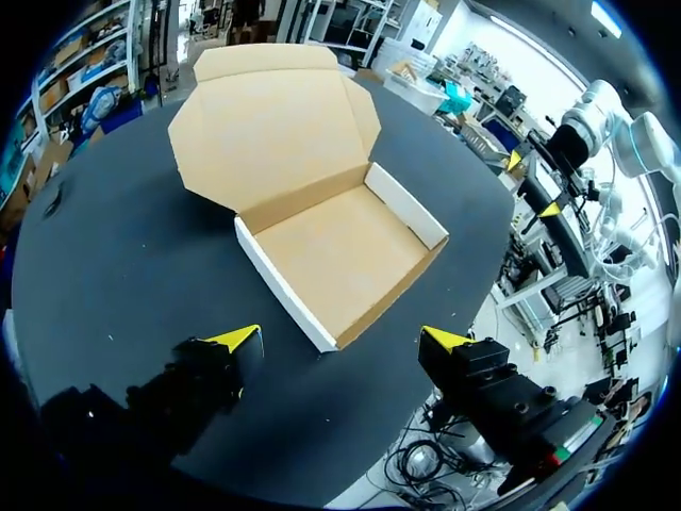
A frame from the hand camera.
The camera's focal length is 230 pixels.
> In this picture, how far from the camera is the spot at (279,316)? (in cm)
19.0 cm
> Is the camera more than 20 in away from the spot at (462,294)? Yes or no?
no
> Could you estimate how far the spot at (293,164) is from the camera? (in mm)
212 mm
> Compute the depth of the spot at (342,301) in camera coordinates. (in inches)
8.4 in
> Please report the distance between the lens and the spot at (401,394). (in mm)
181 mm
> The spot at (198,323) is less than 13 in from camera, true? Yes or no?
yes
